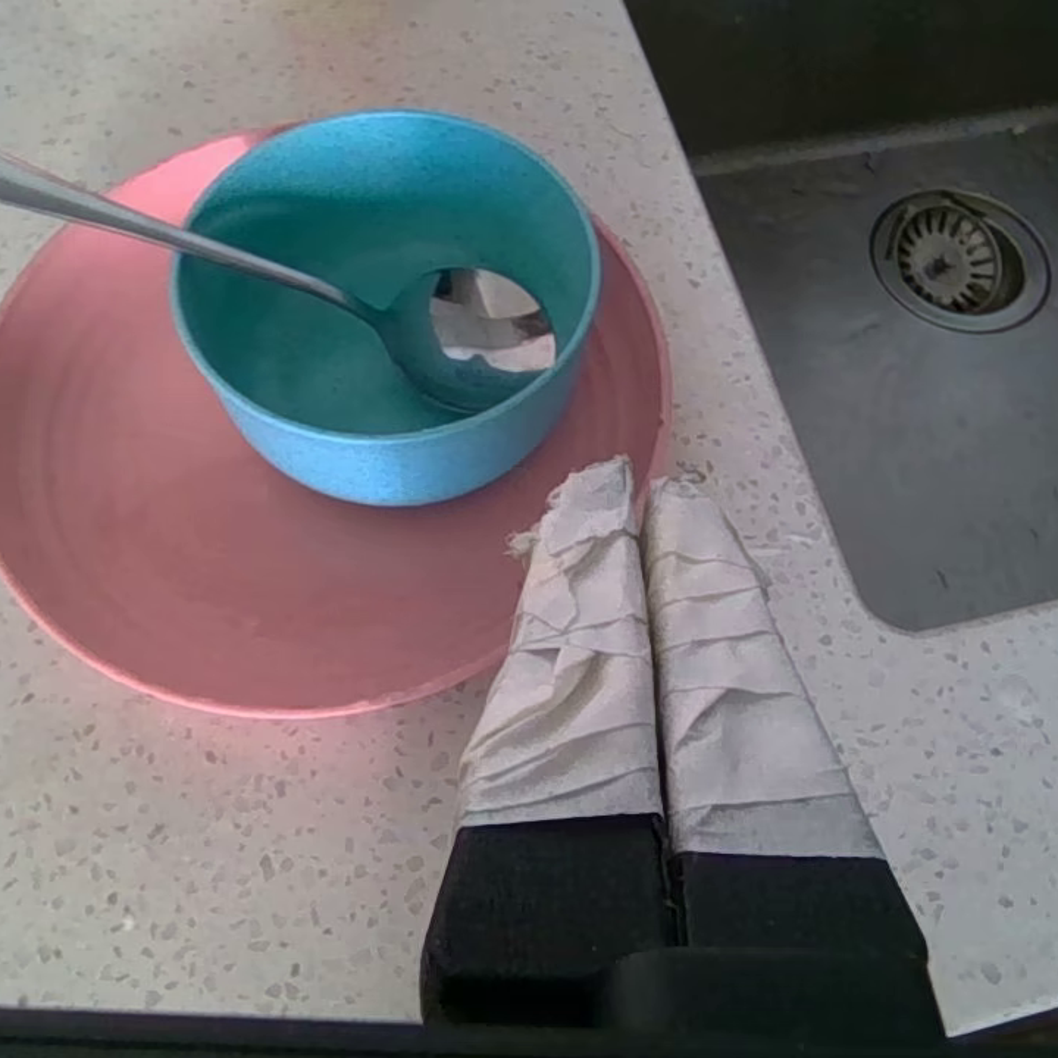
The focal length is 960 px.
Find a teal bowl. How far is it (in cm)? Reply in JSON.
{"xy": [379, 196], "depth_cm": 29.7}
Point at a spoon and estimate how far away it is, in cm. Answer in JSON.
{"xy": [470, 347], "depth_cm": 27.3}
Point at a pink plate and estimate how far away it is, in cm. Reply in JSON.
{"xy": [269, 600], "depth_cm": 26.6}
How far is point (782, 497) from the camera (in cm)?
30.3
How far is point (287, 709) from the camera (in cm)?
23.4
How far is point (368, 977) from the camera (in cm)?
23.6
